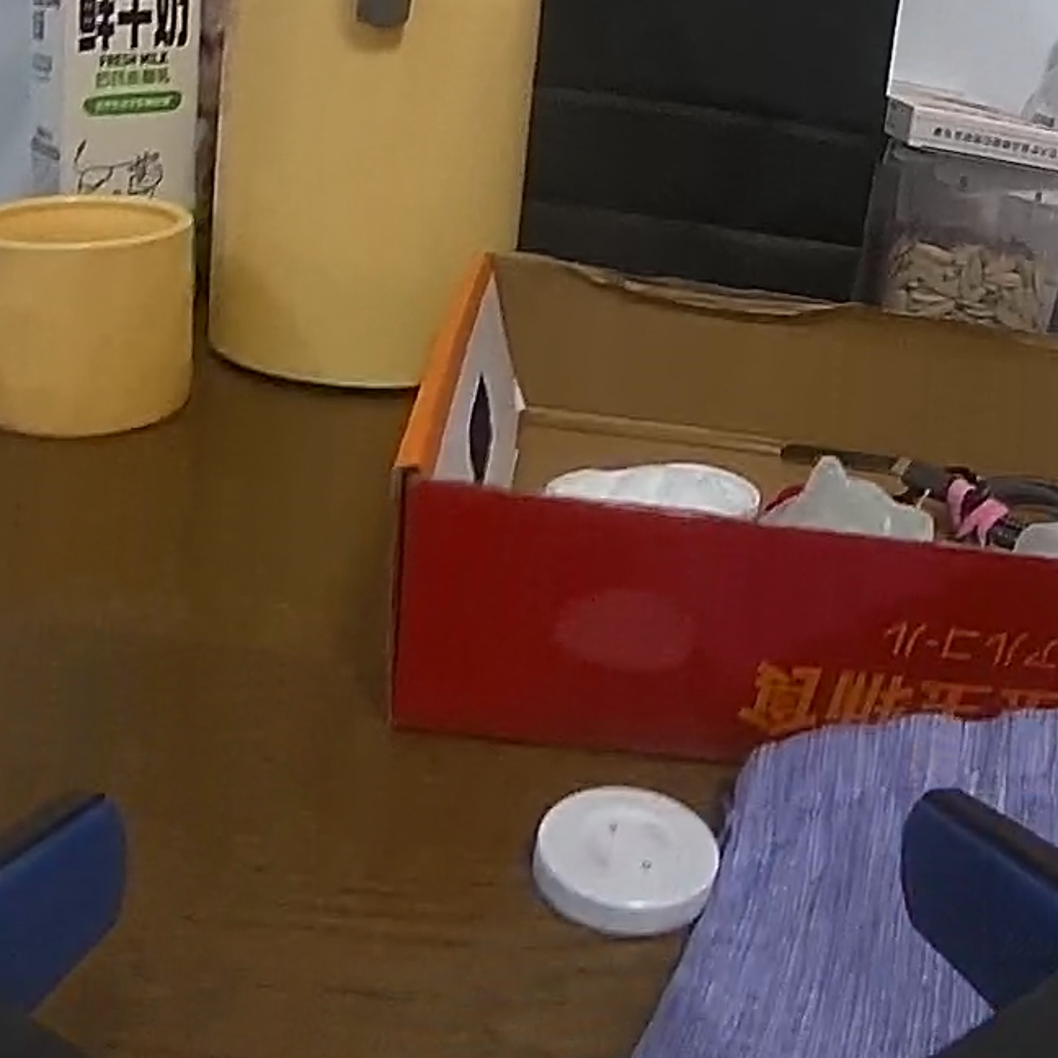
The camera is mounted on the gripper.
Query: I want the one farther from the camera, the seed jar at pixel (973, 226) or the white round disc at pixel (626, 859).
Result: The seed jar.
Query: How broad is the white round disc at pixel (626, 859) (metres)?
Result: 0.040 m.
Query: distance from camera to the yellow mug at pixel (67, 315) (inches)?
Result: 16.9 in.
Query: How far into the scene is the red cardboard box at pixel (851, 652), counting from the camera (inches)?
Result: 11.2 in.
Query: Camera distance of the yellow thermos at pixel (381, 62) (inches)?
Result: 18.3 in.
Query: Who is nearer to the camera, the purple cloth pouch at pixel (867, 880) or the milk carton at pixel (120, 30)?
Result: The purple cloth pouch.
